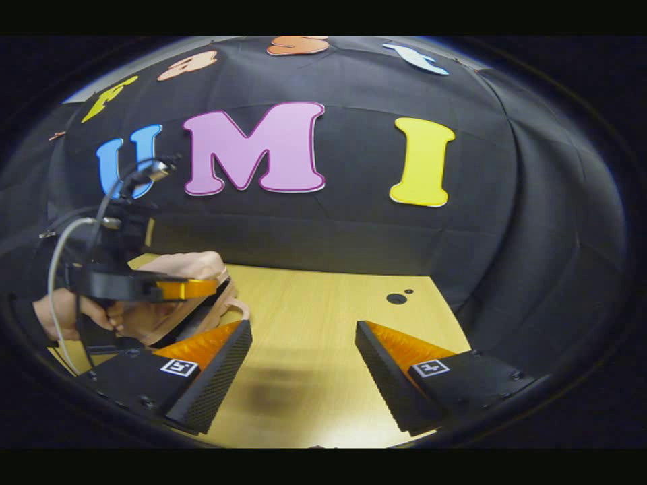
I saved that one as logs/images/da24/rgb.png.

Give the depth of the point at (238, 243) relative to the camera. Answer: 59.5 cm.
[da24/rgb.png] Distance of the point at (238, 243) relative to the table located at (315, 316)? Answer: 32.8 cm.
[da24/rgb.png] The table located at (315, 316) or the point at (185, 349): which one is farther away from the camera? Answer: The table located at (315, 316).
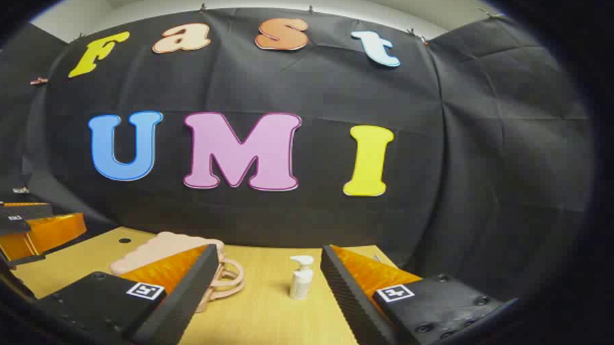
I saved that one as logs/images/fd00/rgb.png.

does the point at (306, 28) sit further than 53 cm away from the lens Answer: Yes.
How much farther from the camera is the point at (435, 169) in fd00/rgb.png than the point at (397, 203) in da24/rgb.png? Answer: 28.4 cm.
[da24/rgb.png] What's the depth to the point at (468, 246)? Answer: 59.5 cm.
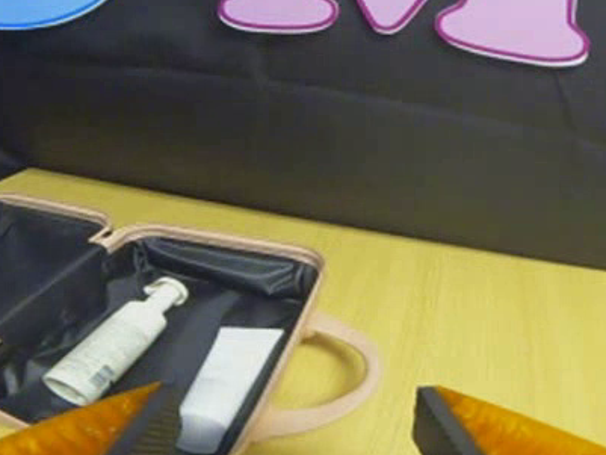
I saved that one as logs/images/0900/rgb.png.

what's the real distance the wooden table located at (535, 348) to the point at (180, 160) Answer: 49.8 cm.
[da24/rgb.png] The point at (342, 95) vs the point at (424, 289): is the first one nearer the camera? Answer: Yes.
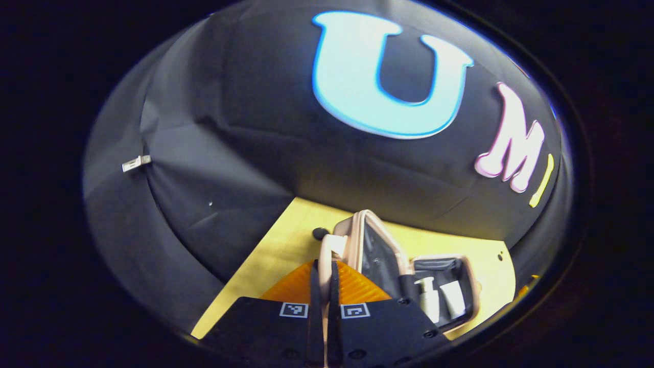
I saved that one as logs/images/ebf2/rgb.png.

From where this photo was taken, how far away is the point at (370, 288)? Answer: 8.2 cm.
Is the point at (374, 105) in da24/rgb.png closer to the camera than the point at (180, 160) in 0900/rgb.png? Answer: Yes.
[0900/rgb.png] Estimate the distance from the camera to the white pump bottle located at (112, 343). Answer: 36.7 cm.
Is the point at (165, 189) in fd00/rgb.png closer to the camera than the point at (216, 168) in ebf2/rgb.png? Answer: No.
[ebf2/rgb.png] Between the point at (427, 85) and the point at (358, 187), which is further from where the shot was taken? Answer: The point at (358, 187).
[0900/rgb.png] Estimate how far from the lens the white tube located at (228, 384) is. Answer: 36.2 cm.
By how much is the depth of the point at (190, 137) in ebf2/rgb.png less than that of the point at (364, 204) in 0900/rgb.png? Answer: 25.7 cm.
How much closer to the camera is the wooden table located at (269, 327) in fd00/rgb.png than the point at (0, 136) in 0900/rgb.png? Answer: 25.2 cm.
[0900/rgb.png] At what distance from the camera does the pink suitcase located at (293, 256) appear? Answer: 47.8 cm.
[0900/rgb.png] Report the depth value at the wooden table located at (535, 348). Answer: 45.2 cm.
